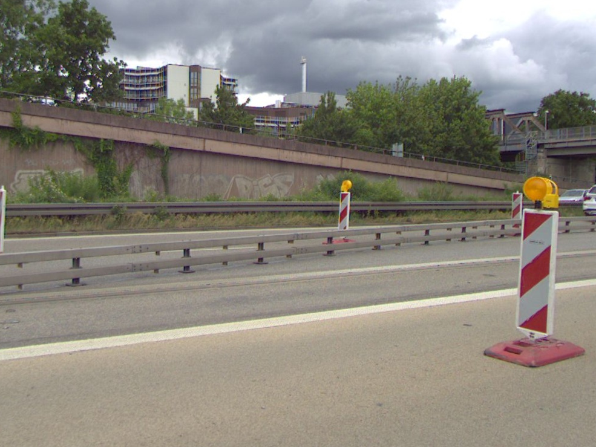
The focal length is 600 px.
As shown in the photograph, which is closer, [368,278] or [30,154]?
[368,278]

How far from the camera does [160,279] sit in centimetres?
861

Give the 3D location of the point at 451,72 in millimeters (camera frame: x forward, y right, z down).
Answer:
(71186, 17174, -16695)

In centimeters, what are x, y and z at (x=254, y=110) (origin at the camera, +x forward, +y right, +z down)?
(4719, -351, -862)

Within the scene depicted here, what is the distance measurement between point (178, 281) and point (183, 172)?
23.7 m

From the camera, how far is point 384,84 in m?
73.7

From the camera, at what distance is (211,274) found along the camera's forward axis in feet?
29.9

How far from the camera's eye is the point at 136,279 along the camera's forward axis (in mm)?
8617

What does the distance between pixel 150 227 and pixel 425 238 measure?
7350 mm

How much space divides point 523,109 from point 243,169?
61.5m

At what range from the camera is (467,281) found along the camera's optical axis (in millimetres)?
9504

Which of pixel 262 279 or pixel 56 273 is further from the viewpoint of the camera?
pixel 262 279

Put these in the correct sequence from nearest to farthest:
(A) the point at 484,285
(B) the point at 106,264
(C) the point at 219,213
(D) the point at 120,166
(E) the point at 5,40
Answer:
(B) the point at 106,264, (A) the point at 484,285, (C) the point at 219,213, (D) the point at 120,166, (E) the point at 5,40

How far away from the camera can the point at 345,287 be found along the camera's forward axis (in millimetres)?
8565

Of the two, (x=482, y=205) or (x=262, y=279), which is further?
(x=482, y=205)

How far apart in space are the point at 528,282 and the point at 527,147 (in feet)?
236

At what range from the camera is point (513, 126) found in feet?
262

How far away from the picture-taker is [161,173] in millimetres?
30564

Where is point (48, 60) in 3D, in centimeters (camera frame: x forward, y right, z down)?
(3666, -1642, -1032)

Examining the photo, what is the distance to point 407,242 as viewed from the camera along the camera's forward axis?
49.4 ft

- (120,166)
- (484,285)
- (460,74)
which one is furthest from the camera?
(460,74)

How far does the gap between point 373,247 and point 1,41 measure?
116 ft

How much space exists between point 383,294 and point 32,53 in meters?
34.3
